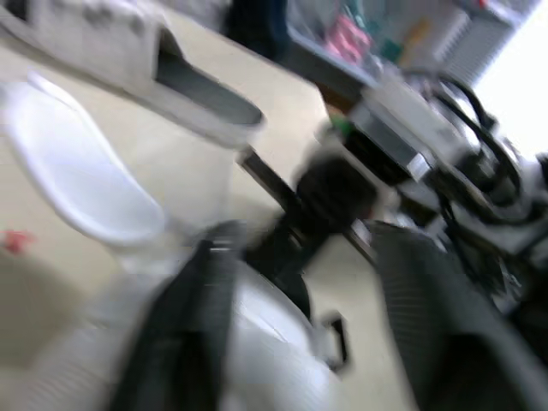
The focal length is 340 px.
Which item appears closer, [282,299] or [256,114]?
[282,299]

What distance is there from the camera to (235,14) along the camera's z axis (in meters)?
0.906

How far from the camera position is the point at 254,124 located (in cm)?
35.8

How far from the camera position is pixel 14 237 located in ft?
0.582

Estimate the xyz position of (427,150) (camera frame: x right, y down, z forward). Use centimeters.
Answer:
(6.5, -2.4, 14.4)

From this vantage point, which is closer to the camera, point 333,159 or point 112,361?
point 112,361

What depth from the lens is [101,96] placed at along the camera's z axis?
1.030ft

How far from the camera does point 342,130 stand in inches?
7.11

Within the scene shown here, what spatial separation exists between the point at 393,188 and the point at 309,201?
0.150 ft

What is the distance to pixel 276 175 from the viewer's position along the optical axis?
21.1cm

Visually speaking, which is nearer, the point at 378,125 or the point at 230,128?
the point at 378,125

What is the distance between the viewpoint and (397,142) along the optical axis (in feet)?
0.480

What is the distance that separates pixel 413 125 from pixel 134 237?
0.408 ft

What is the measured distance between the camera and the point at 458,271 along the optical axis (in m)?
0.068

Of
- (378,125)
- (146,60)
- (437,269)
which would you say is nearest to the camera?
(437,269)

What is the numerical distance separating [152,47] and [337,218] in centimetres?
24.8

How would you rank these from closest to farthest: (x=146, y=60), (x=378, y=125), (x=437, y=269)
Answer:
(x=437, y=269) < (x=378, y=125) < (x=146, y=60)

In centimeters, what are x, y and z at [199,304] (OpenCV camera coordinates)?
(-1.4, 1.8, 6.2)

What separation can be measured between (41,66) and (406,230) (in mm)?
359

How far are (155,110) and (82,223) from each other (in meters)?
0.253

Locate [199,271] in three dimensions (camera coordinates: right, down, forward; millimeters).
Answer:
(-16, 14, 70)

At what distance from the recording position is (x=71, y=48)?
305 mm
